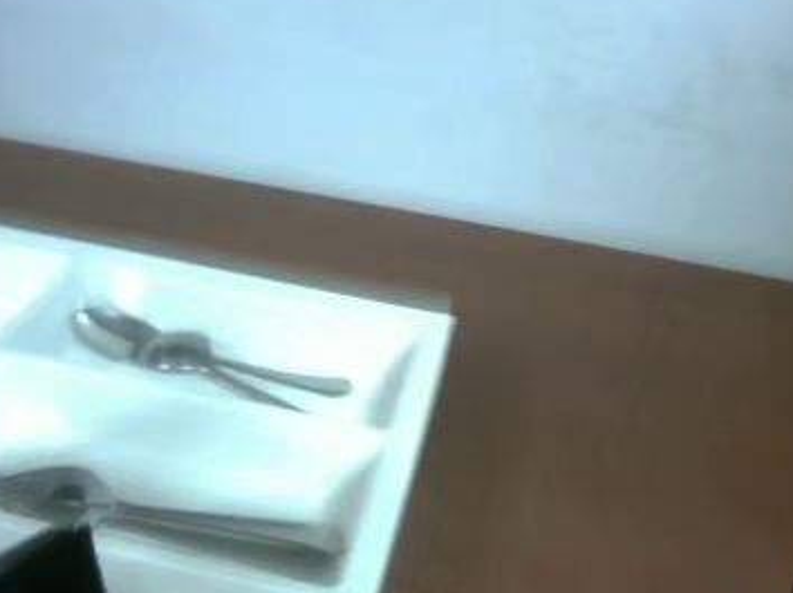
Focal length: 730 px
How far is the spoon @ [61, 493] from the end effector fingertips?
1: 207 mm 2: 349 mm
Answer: 2
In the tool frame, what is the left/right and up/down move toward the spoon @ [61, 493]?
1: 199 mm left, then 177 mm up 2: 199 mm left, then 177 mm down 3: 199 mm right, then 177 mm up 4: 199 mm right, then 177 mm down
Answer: 2
